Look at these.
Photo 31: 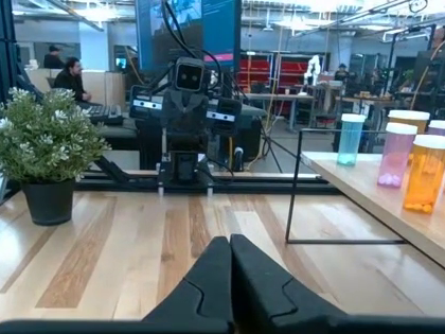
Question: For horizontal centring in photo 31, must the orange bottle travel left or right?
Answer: left

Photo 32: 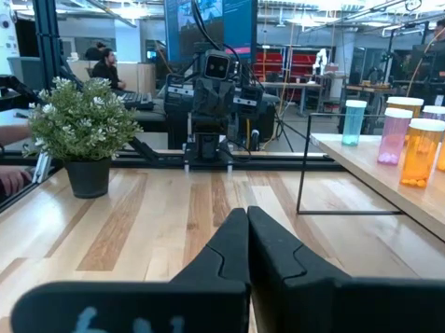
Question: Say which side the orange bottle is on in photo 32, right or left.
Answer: right

